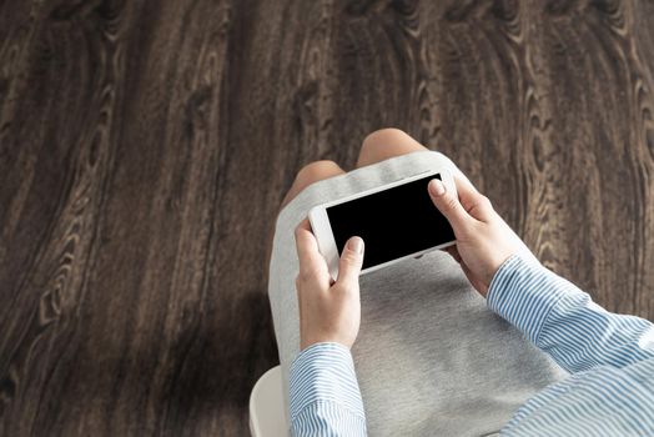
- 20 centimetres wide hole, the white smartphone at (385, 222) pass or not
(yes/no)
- Yes
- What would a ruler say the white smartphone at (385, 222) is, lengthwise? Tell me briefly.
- Along its longest axis, the white smartphone at (385, 222) measures 13.6 centimetres.
